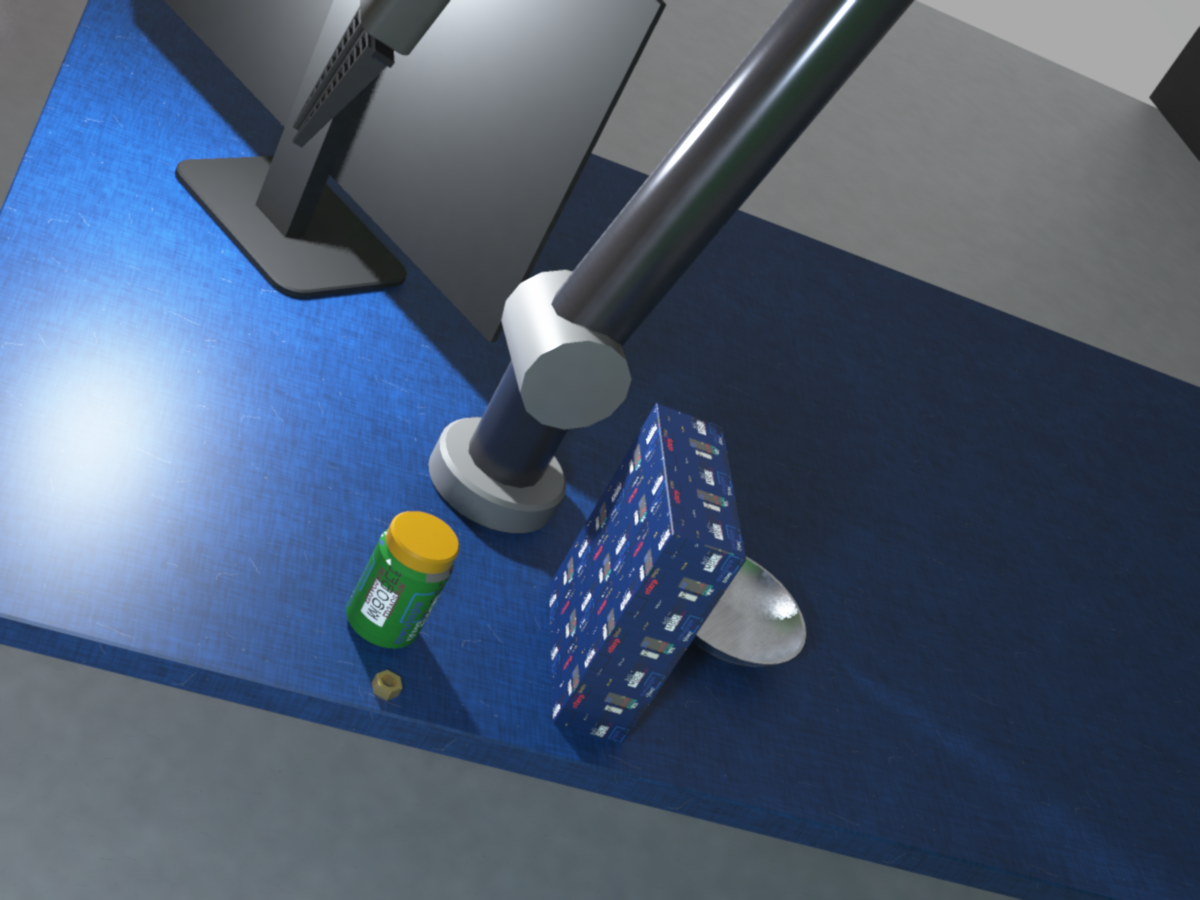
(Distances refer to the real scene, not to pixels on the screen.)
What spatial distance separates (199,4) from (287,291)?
0.361 meters

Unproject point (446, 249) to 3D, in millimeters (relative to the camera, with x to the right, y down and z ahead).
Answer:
(-144, -188, 1553)

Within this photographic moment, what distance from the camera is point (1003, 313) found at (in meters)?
2.366

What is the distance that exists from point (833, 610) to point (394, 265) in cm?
57.1

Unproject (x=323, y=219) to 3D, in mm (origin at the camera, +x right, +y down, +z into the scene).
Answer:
(-288, -240, 1723)

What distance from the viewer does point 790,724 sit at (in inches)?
56.75

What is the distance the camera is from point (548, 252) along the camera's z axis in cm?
190.6

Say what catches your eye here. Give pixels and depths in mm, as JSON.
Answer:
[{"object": "nut", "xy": [387, 680], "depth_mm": 1261}, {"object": "jar", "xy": [403, 579], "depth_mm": 1244}]

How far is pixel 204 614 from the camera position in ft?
4.054

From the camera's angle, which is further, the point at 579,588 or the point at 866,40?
the point at 579,588

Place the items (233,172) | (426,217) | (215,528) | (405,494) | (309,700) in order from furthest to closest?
(233,172) > (426,217) > (405,494) > (215,528) > (309,700)

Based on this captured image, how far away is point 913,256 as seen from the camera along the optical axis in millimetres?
4058

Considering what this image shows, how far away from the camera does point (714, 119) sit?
4.232 feet

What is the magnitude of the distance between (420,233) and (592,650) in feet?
1.617

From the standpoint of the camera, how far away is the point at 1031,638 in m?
1.725

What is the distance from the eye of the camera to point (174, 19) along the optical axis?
1939 mm

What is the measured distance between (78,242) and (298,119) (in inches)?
15.05

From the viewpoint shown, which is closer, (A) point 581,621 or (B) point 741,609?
(A) point 581,621
